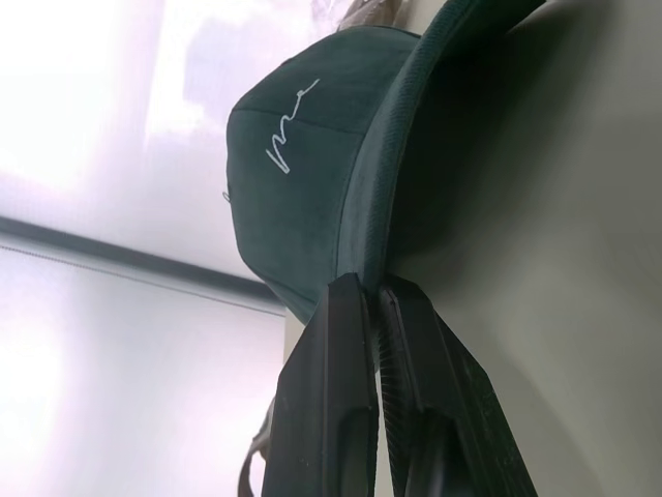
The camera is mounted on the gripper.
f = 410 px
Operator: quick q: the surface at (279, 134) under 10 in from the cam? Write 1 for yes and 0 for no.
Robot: 1
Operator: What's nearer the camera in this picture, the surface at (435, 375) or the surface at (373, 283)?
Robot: surface at (435, 375)
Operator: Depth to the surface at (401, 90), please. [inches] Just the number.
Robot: 3.6
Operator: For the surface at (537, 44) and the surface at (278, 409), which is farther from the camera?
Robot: surface at (537, 44)
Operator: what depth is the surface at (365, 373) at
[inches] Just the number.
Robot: 2.6
